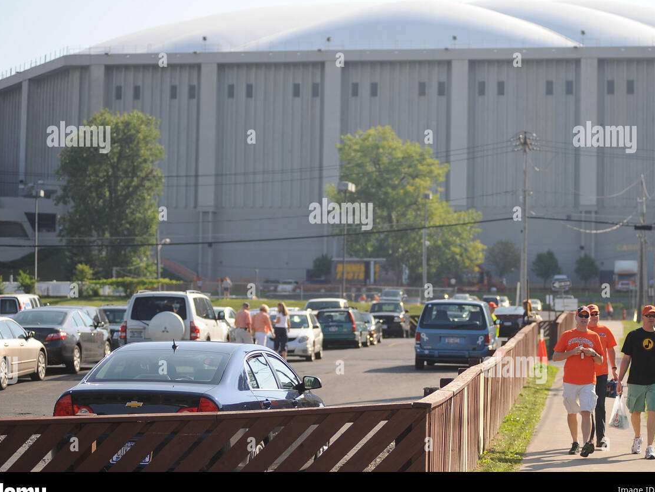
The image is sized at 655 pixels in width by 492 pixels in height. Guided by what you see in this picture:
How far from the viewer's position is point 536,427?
42.6 feet

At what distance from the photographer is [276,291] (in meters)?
76.7

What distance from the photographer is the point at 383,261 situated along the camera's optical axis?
244 ft

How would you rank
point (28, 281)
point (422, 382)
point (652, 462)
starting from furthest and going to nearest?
1. point (28, 281)
2. point (422, 382)
3. point (652, 462)

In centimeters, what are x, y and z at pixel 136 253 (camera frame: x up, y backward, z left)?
(-63, -7217, 1520)

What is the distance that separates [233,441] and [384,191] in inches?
2789

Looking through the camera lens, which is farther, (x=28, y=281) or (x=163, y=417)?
(x=28, y=281)

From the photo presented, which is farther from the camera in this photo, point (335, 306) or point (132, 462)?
point (335, 306)

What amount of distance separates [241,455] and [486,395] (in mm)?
5181

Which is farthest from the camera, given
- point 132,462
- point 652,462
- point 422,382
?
point 422,382

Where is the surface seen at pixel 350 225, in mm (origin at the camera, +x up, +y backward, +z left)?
(1754, -75660, -1928)

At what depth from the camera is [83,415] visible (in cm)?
701

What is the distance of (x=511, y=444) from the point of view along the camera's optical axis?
11.2 metres

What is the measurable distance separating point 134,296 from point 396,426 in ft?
52.2

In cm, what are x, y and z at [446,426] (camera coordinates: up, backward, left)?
(-148, -744, -98)

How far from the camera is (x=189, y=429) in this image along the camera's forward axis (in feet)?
20.2

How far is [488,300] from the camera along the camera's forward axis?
62174 millimetres

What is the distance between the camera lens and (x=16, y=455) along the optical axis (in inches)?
395

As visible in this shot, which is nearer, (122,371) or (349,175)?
(122,371)

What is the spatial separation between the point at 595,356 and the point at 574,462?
4.33ft

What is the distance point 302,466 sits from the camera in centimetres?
632

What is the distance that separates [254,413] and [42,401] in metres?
10.4
